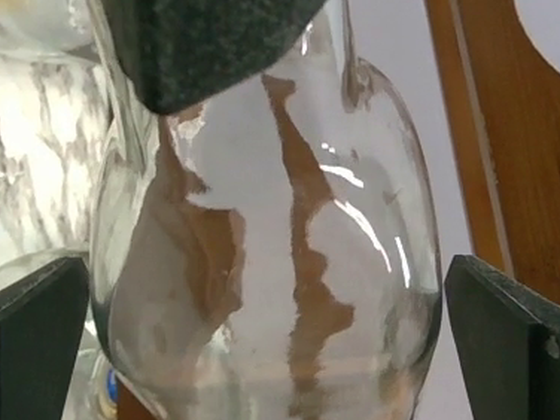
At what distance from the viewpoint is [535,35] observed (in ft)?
1.703

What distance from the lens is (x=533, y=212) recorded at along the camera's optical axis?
0.166 metres

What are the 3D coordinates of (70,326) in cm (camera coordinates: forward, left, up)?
(13.8, 4.4, -2.5)

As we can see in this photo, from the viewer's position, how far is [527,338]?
0.099 metres

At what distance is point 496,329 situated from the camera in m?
0.114

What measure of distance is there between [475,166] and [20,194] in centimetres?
25.0

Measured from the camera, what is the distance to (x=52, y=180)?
0.373 meters

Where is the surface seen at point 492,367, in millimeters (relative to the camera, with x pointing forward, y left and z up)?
(117, -38, -28)

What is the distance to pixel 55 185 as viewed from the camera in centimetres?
37.4

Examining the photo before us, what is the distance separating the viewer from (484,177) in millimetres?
173

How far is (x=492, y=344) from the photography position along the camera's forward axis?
0.117 metres

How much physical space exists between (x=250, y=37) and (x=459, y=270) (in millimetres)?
104

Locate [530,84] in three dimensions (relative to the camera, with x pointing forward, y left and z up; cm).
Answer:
(17.3, -6.8, 3.4)

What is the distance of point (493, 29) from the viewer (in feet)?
0.586
